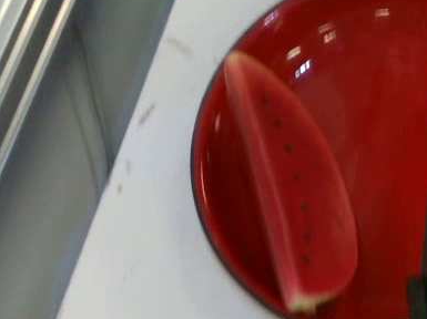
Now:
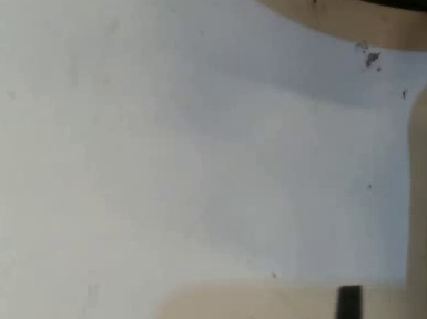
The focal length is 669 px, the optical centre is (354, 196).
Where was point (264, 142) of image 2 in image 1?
out of view
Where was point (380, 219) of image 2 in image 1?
out of view
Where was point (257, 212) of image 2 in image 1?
out of view
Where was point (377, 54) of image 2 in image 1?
out of view
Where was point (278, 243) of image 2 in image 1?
out of view
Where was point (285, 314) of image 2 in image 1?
out of view
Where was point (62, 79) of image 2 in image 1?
out of view
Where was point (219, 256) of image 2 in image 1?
out of view
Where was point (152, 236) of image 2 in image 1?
out of view
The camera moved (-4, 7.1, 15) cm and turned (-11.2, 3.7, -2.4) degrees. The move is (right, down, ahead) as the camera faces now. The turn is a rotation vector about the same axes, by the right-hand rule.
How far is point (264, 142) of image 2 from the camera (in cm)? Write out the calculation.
Match in image 1: out of view, so can't triangulate
Depth by eye ≈ 24.8 cm
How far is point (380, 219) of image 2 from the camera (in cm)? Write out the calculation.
Match in image 1: out of view, so can't triangulate
Depth by eye ≈ 24.0 cm
